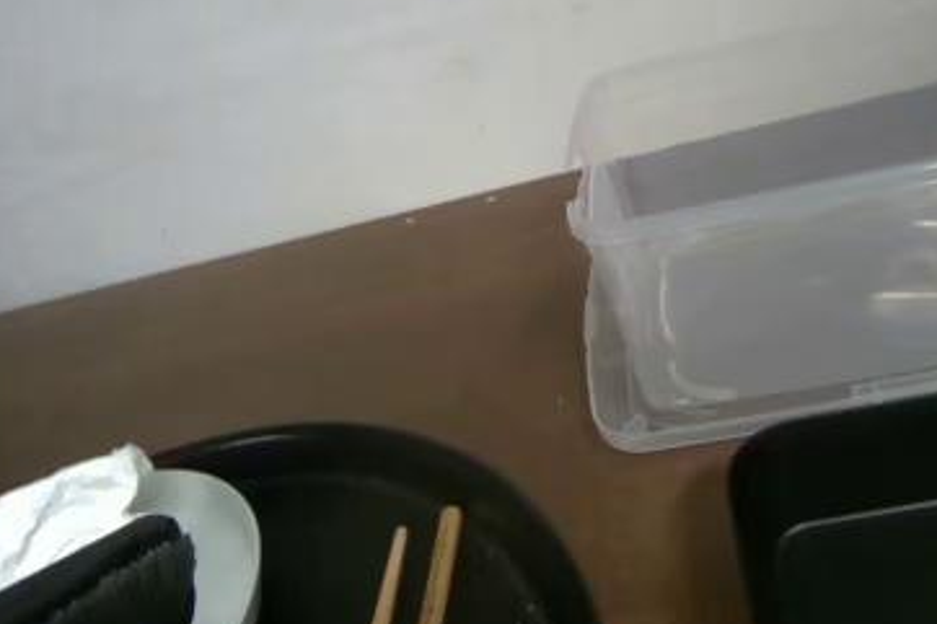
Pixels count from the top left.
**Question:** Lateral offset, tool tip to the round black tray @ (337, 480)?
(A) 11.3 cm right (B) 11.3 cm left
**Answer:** B

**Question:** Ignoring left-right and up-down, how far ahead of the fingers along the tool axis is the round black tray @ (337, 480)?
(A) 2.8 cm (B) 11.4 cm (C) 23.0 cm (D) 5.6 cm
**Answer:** C

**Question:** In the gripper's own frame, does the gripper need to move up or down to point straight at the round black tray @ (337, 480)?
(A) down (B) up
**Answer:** A

